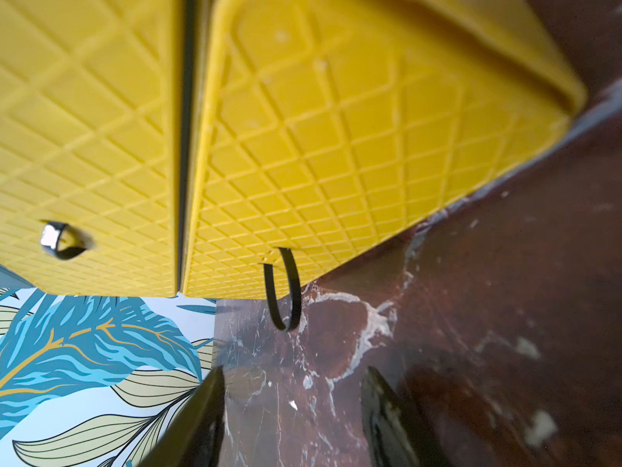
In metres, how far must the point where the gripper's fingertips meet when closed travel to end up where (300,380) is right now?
0.081

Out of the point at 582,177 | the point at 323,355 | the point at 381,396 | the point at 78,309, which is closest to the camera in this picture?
the point at 582,177

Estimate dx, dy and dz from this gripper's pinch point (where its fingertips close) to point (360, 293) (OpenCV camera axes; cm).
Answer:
(2.9, -2.4, 2.7)

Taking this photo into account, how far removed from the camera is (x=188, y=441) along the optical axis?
0.206 ft

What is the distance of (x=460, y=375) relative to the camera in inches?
3.07

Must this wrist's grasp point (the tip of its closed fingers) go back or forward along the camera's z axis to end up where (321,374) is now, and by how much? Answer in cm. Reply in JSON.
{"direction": "forward", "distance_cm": 4.9}

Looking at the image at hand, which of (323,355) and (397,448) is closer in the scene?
(397,448)

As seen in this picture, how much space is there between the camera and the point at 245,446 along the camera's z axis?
25.9 centimetres

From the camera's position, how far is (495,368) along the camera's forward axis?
7.0cm

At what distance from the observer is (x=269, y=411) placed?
211 millimetres

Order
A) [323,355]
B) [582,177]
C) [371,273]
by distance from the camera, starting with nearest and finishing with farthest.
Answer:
[582,177] < [371,273] < [323,355]

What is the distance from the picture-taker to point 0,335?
1.564 feet

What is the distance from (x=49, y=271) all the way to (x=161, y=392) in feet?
1.958

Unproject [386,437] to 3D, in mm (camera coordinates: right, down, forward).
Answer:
(21, 53, 76)

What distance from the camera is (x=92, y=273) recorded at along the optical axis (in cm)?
11.7

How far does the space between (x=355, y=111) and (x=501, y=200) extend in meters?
0.051

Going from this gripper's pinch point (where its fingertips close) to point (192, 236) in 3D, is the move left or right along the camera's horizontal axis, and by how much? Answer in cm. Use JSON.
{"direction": "left", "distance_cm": 3.5}

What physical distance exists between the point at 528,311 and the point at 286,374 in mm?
159

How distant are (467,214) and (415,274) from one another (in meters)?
0.025

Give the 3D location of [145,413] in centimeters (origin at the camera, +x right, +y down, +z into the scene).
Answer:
(-35.9, 36.2, 54.4)

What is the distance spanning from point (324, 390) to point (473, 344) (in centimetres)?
9.0

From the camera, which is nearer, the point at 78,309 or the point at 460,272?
the point at 460,272

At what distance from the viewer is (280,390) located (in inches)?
7.61

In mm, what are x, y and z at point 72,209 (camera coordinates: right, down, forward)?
(-67, -6, 69)

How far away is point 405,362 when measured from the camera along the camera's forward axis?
0.096 m

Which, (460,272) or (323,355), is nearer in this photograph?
(460,272)

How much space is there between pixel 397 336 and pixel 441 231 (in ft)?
0.128
